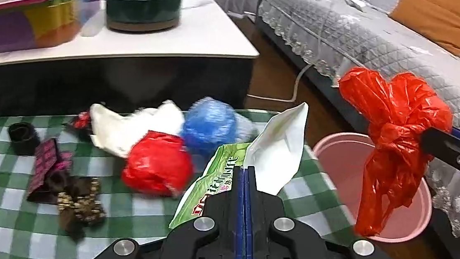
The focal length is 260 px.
If you counted objects on each side of the photo's vertical midline, which side's count, left or right, would include the small red bag at pixel (x=157, y=162)?
left
If an object sitting exactly at the photo's centre swapped places with the small red bag at pixel (x=157, y=162), which way would that object move, right or left?
left
